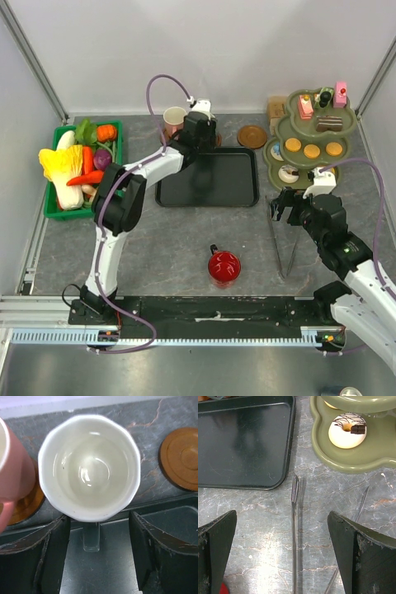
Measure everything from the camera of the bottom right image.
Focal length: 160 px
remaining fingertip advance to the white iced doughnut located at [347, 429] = 20 cm
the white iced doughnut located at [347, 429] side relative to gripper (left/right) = right
